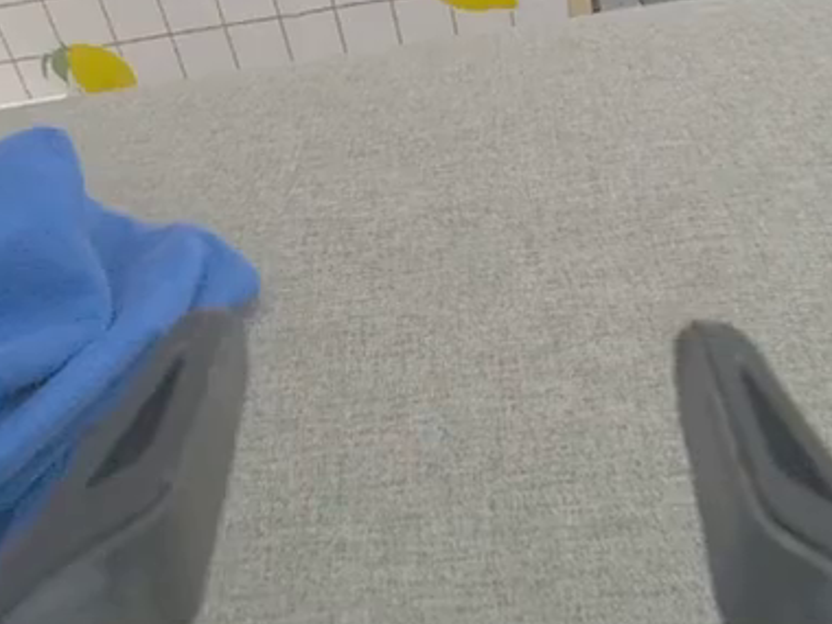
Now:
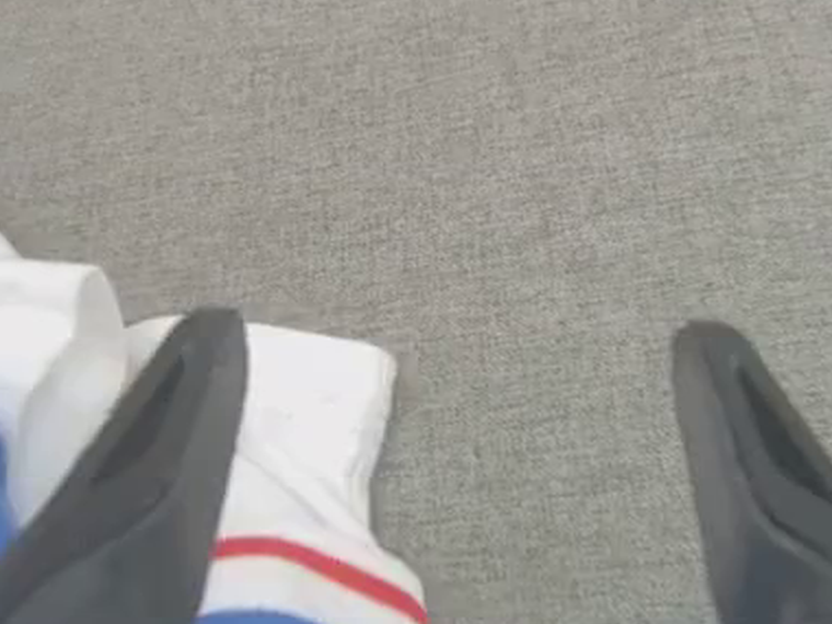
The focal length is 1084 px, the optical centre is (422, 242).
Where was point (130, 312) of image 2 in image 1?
hidden
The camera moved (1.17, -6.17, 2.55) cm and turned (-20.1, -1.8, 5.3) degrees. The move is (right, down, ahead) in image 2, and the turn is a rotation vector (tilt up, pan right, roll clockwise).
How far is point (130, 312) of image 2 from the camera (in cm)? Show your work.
Match in image 1: hidden, so can't triangulate
Depth ≈ 22.4 cm
